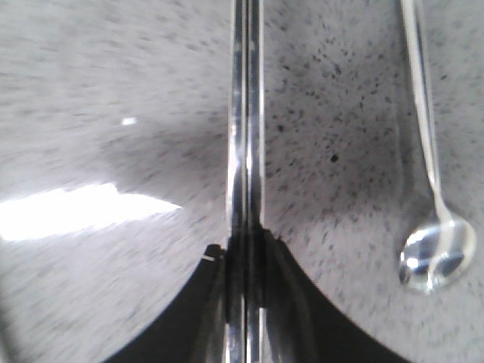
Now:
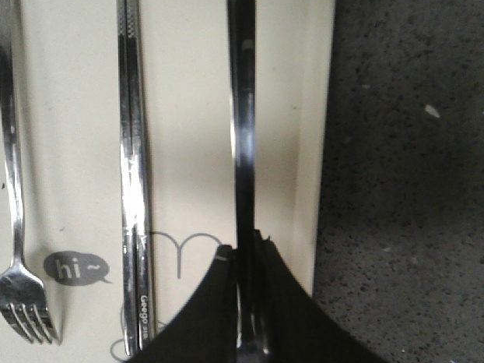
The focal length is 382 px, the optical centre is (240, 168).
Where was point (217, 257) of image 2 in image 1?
on the gripper
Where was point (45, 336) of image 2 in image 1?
out of view
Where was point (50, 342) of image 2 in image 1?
out of view
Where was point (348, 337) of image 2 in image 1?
on the gripper
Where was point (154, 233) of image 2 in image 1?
out of view
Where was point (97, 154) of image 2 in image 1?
out of view
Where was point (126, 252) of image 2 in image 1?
out of view
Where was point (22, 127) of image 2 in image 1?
out of view
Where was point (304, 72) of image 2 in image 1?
out of view
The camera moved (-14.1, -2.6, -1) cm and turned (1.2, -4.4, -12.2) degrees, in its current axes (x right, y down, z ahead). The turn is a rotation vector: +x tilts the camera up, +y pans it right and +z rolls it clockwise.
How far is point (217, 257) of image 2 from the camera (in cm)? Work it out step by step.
Same point in image 1: it moves with the camera, so can't triangulate
Depth ≈ 10.3 cm
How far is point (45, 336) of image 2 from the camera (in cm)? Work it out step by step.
Same point in image 1: out of view, so can't triangulate
Depth ≈ 19.2 cm
